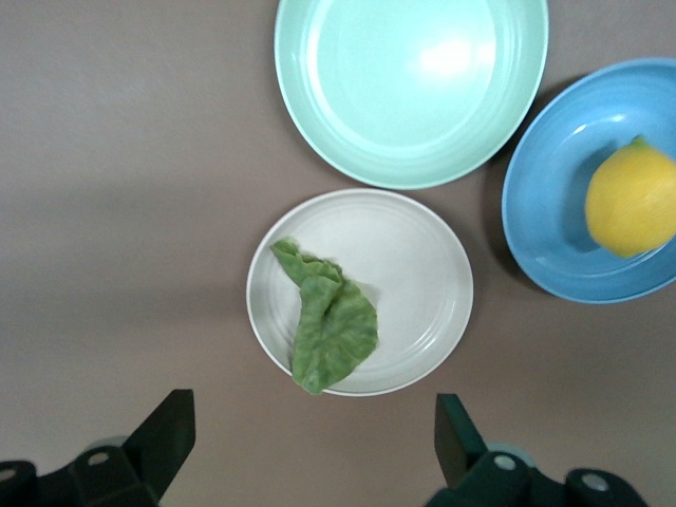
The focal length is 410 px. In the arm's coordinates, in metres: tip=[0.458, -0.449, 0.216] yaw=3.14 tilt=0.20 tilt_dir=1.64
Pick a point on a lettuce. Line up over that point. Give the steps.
Lettuce: at (329, 322)
Going straight down, the gripper lands at: (325, 262)
Error right in the picture ≈ 0.001 m
Error up in the picture ≈ -0.055 m
Picture right, in the arm's axes = (cos(yaw), sin(yaw)) = (cos(3.14), sin(3.14)) = (-1.000, 0.002)
Picture up, in the arm's axes = (-sin(yaw), cos(yaw)) = (-0.002, -1.000)
Move = error right × picture right + error up × picture up = 0.001 × (-1.000, 0.002) + (-0.055) × (-0.002, -1.000) = (-0.001, 0.055) m
New position = tip + move = (0.458, -0.449) + (-0.001, 0.055) = (0.457, -0.394) m
Distance to move = √((-0.001)² + 0.055²) = 0.055 m
Lined up before the move (within 0.02 m)? 0.055 ≥ 0.02, so no
